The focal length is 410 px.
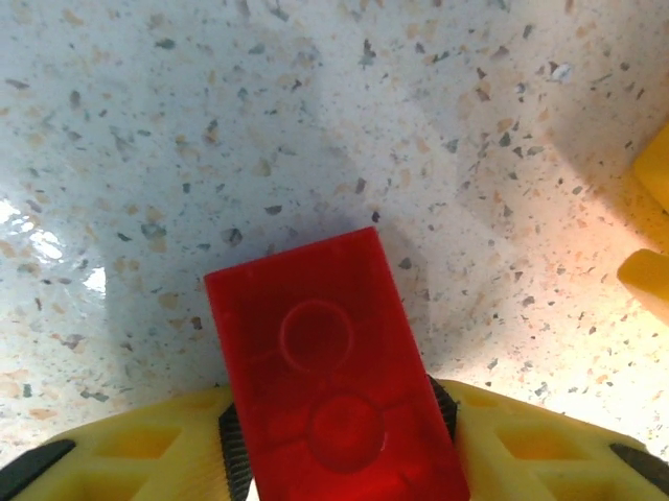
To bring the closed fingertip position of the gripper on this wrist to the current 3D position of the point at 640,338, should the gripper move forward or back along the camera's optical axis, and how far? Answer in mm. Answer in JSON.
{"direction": "forward", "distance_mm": 18}

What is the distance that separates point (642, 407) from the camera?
0.122 metres

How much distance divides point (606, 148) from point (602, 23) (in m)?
0.025

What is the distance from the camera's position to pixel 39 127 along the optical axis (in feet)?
0.209

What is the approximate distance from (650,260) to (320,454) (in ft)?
0.207

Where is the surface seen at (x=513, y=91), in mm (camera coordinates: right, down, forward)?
(35, -31, 79)

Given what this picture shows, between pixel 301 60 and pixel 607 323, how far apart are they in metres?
0.101

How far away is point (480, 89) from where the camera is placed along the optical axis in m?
0.077

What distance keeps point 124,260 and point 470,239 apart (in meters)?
0.070

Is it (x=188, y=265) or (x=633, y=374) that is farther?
(x=633, y=374)

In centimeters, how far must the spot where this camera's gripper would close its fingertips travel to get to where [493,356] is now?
4.0

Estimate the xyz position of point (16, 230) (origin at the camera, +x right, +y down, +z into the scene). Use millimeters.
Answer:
(-54, -3, 68)

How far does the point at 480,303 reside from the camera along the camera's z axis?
95mm

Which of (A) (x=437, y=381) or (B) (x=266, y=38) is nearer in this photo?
(B) (x=266, y=38)

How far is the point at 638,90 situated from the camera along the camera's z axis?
0.085 m

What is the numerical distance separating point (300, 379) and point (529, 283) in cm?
6.1

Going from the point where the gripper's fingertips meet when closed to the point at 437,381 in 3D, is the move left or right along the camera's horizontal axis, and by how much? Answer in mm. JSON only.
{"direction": "right", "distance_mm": 21}

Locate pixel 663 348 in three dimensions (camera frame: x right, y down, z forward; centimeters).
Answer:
(9.4, 2.8, 11.5)

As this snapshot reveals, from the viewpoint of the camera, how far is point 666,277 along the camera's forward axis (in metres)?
0.064

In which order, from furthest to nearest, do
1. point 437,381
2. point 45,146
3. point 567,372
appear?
point 567,372 → point 437,381 → point 45,146

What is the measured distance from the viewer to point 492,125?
0.264ft

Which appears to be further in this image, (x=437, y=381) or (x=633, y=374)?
(x=633, y=374)

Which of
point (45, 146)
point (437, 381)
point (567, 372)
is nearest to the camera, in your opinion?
point (45, 146)

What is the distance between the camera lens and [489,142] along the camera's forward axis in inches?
3.21

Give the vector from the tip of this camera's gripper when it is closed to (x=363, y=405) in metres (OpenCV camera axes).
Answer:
(0.004, -0.008, -0.025)

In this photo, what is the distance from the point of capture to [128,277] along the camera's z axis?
2.95 inches
